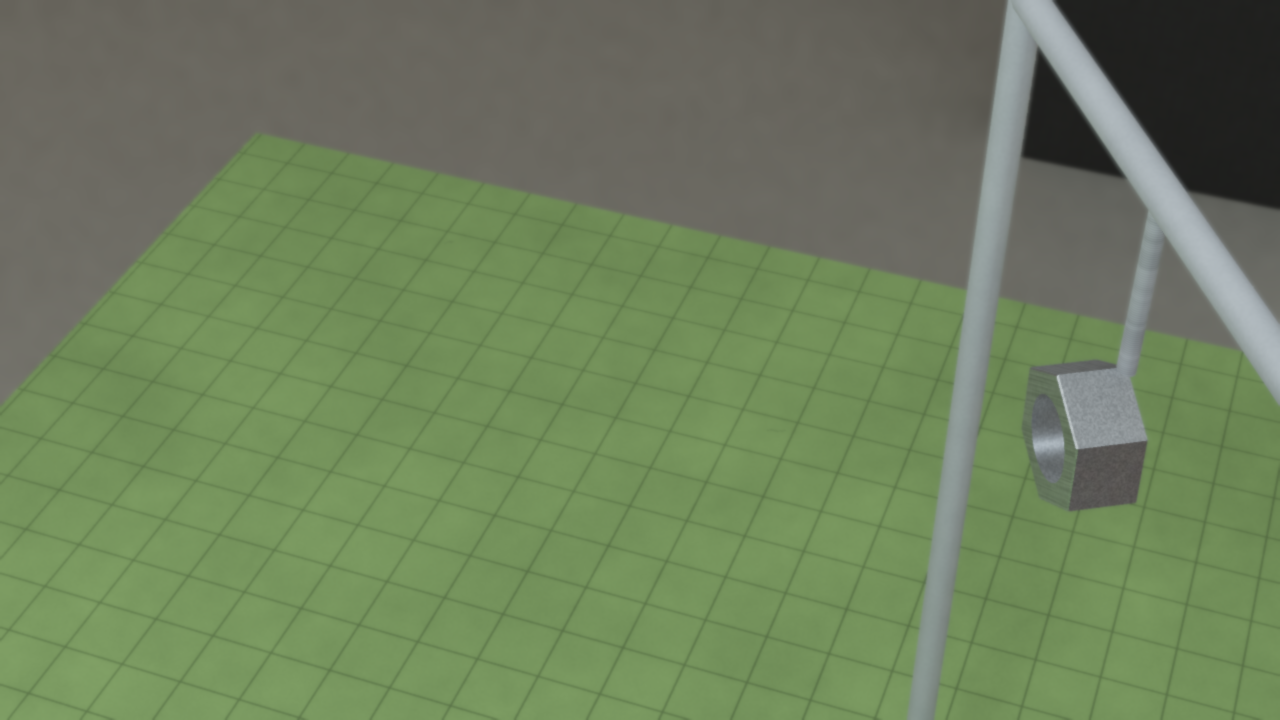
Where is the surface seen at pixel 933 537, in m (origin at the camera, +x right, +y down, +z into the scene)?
(0.072, 0.043, 0.503)

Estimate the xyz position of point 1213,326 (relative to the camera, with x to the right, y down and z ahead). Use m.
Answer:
(0.570, -0.033, 2.046)

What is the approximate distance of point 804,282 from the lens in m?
0.812

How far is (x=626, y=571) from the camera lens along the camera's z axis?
68.8 centimetres

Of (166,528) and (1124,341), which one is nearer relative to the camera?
(1124,341)

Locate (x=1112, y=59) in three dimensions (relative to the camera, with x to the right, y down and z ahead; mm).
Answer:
(496, -315, 2160)

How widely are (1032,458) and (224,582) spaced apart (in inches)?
14.18

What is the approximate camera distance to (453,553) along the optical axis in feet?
2.274

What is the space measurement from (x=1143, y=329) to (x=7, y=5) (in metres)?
2.342

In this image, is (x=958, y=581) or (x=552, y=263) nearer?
(x=958, y=581)

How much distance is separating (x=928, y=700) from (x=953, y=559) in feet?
0.168

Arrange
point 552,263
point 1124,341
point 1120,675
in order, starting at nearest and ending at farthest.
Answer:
point 1124,341, point 1120,675, point 552,263

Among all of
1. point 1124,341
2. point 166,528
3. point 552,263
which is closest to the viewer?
point 1124,341

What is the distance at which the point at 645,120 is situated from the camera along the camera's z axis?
2325 mm

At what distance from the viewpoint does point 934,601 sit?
1.684ft

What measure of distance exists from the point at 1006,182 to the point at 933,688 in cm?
15.9

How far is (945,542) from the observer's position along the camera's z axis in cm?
50.0

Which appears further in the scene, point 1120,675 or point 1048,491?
point 1120,675

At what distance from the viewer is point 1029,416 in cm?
39.6

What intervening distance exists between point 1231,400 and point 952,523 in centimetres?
30.1

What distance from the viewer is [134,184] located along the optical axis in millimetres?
2217

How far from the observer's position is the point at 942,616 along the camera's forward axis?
0.517m

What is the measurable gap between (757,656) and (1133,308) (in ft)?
1.021
